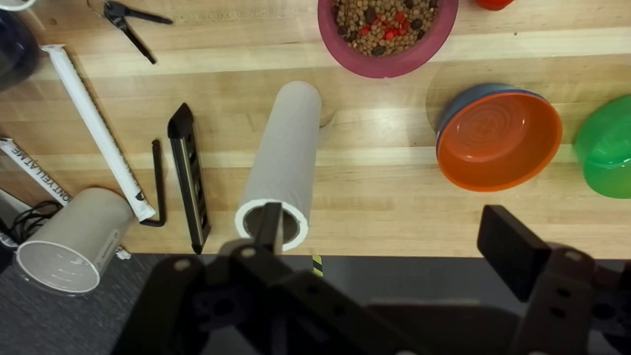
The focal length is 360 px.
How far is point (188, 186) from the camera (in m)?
0.450
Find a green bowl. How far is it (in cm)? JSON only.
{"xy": [609, 148], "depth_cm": 41.6}
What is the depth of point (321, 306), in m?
0.083
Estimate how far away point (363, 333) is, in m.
0.073
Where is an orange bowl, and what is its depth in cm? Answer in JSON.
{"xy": [498, 143], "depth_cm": 41.6}
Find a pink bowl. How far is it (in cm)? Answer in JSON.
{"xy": [379, 66], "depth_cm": 35.5}
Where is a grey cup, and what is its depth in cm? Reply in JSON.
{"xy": [74, 241], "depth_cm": 44.2}
